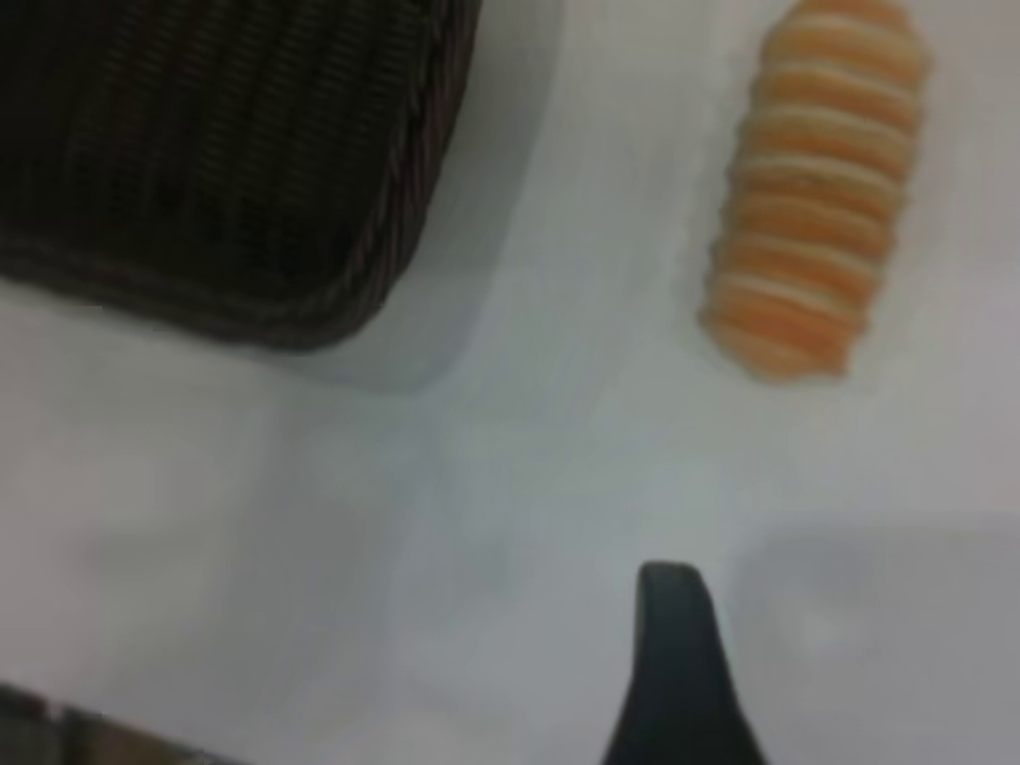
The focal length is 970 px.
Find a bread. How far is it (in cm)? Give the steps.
Position in the image: (815, 184)
Endpoints: (730, 164), (902, 206)
Span in the image = √((902 - 730)² + (206 - 164)²) = 177 px
Real span ≈ 6.3 cm
Depth = focal length · real span / span in the image = 970 · 6.3 / 177 = 34.5 cm
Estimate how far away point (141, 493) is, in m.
0.421
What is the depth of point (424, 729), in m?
0.376
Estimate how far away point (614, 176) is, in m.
0.404
